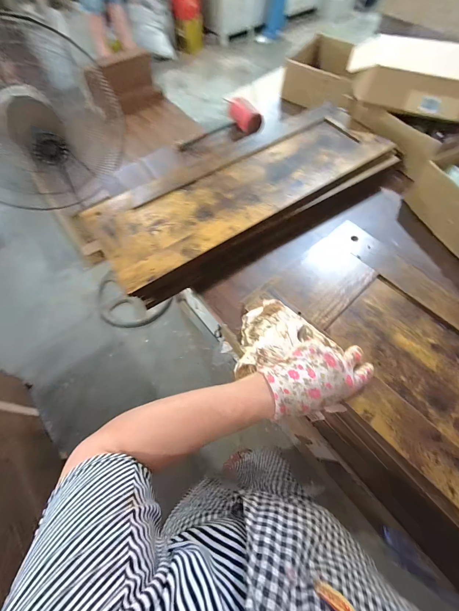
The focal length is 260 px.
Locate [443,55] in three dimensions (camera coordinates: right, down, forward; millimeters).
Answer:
(567, -662, 702)

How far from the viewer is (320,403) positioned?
1.004ft

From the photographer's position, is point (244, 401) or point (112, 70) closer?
point (244, 401)

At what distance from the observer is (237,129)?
0.912 m

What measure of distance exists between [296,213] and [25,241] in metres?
1.797

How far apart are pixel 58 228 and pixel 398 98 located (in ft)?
5.800

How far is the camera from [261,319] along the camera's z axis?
41.3 centimetres

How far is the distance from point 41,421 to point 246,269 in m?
1.207

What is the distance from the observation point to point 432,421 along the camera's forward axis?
0.355 m

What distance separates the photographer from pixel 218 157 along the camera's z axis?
28.67 inches

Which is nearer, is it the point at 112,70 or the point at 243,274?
the point at 243,274

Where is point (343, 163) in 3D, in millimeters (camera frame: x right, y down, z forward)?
(302, -377, 703)

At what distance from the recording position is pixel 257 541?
0.234 metres

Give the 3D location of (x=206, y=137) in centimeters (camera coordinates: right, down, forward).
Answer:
(-7.8, -57.4, 90.4)

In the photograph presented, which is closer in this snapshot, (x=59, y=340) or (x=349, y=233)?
(x=349, y=233)

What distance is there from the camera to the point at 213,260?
0.637 m

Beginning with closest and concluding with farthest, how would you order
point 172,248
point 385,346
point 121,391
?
point 385,346 < point 172,248 < point 121,391

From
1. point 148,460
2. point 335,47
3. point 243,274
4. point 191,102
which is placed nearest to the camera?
point 148,460

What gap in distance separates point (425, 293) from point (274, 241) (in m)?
0.378

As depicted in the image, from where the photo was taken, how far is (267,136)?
0.809 meters

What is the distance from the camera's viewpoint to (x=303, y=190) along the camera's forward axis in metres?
0.670

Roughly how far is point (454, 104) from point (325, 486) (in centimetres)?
134.5

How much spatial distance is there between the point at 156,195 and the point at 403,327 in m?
0.612
